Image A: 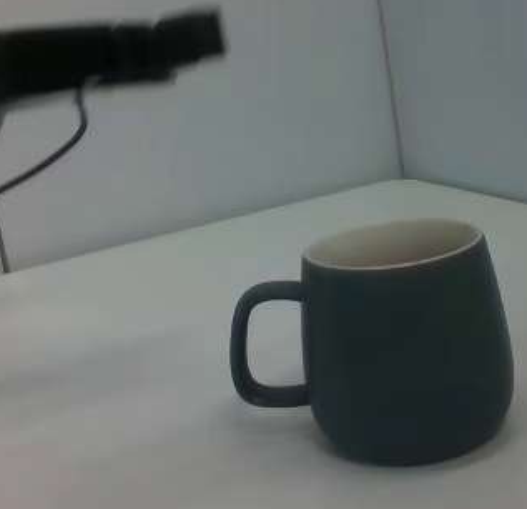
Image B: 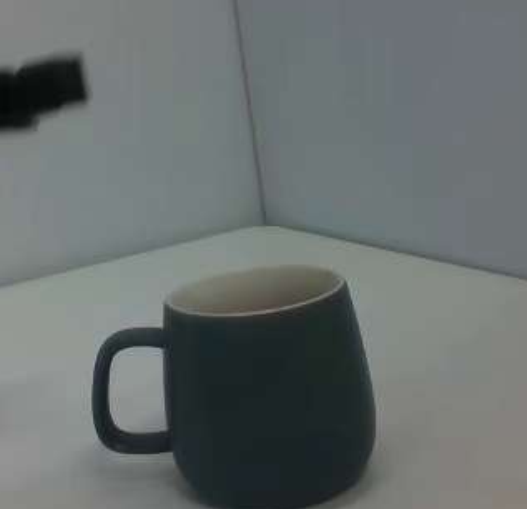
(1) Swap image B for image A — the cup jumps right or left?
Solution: Right.
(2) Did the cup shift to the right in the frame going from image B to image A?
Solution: Yes.
